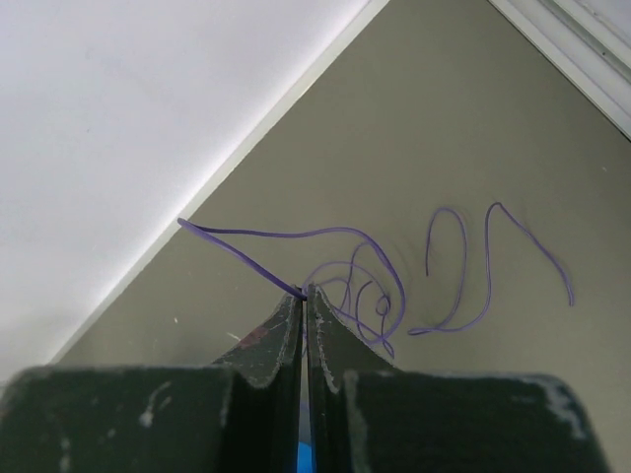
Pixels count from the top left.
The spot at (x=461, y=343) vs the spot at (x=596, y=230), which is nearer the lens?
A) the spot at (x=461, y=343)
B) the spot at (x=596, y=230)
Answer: B) the spot at (x=596, y=230)
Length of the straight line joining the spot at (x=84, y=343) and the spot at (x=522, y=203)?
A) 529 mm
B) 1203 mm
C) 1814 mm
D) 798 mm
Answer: D) 798 mm
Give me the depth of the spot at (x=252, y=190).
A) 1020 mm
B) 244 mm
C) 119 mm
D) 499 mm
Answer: D) 499 mm
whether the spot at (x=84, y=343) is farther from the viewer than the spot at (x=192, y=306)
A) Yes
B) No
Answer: A) Yes
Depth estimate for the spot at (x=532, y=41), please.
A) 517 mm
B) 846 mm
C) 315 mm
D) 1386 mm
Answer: C) 315 mm
